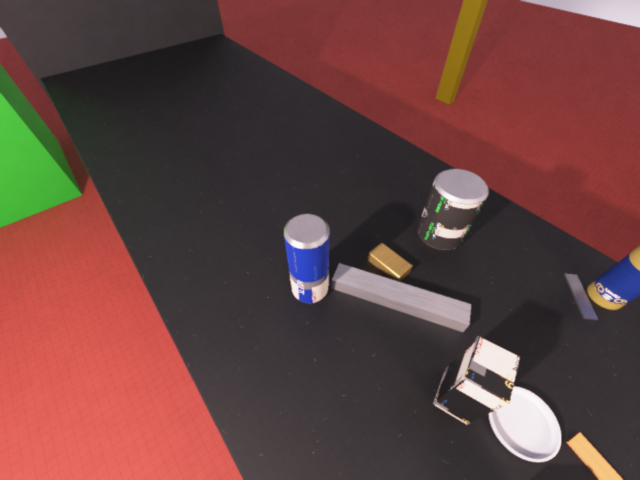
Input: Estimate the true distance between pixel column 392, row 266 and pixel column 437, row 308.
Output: 0.086 metres
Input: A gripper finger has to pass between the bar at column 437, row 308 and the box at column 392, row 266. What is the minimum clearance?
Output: 0.011 metres
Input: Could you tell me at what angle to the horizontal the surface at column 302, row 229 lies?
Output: 0 degrees
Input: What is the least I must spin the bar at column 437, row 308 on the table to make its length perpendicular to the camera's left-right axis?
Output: 68 degrees
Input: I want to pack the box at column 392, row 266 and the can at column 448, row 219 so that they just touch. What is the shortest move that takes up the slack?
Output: 0.062 metres
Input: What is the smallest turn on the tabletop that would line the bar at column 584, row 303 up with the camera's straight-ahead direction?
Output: 8 degrees
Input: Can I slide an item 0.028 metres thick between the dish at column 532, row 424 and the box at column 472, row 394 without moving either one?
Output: no
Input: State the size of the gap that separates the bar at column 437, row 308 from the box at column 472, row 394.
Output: 0.057 metres
